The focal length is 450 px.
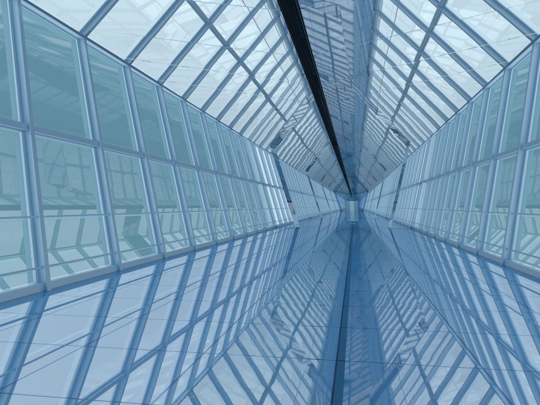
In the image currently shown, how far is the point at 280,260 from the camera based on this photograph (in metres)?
10.2

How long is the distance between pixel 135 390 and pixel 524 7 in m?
7.65

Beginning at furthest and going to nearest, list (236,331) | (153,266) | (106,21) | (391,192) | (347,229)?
(391,192)
(347,229)
(153,266)
(106,21)
(236,331)

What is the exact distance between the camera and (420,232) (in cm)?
2020

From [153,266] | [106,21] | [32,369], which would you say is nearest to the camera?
[32,369]

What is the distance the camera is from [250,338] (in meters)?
4.37

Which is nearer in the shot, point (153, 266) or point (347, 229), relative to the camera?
point (153, 266)

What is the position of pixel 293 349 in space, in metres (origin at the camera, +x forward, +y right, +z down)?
(4.07, 0.18, 1.10)

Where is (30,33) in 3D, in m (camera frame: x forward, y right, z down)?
(43.63, -24.83, -16.81)

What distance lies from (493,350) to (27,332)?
12.9 feet

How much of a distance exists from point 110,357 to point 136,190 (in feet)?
102

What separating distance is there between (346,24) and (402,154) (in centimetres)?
2493

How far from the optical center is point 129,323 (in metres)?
4.90

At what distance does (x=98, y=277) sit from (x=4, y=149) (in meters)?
41.5

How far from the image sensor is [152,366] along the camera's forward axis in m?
3.68

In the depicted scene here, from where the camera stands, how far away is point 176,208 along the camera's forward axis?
101ft

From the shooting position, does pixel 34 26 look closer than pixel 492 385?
No

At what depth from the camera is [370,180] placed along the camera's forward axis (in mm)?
56605

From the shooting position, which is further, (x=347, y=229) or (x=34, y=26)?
(x=34, y=26)

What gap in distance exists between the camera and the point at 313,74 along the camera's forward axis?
904cm

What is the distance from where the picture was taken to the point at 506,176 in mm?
24223

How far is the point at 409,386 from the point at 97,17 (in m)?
7.02

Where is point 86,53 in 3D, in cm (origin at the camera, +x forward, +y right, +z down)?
(886, -380, -297)
